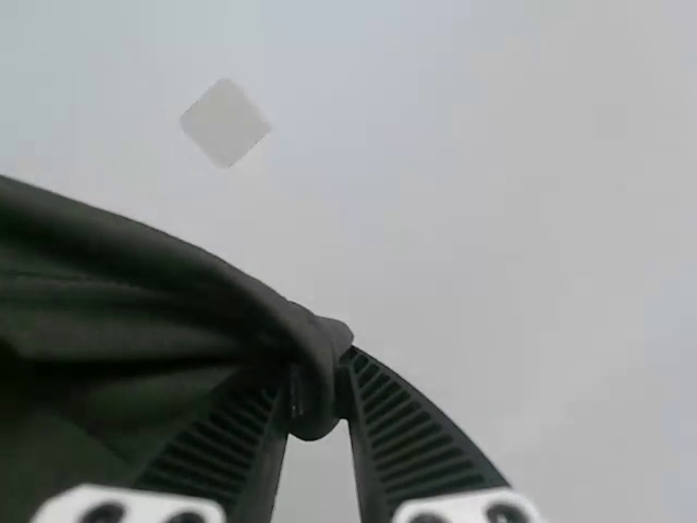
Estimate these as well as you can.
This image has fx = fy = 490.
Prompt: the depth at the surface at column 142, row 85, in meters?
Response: 0.335 m

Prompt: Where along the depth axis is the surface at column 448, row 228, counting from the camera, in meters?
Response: 0.353 m

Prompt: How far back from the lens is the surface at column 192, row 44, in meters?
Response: 0.333 m

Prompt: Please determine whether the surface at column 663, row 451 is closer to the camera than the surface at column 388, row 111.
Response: no

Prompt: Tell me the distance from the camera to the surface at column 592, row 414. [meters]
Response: 0.383 m

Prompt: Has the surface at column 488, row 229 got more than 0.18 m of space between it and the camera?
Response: yes

